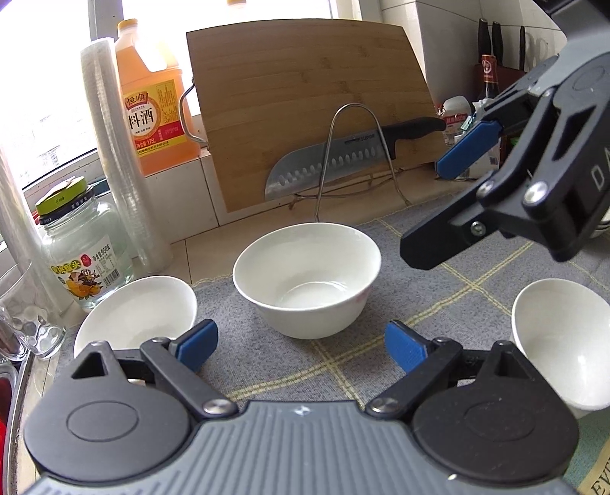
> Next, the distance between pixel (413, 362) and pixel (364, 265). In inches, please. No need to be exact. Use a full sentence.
In the real scene, pixel (413, 362) and pixel (364, 265) are separated by 5in, point to point.
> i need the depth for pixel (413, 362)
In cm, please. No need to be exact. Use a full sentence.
The depth of pixel (413, 362) is 10cm.
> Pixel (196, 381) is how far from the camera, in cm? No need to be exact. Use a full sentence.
From the lens, pixel (196, 381) is about 7cm away.
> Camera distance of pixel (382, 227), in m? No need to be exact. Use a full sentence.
Seen from the camera, pixel (382, 227) lies at a depth of 0.33m.
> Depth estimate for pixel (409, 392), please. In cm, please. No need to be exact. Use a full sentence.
From the lens, pixel (409, 392) is about 6cm away.
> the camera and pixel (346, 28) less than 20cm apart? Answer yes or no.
No.
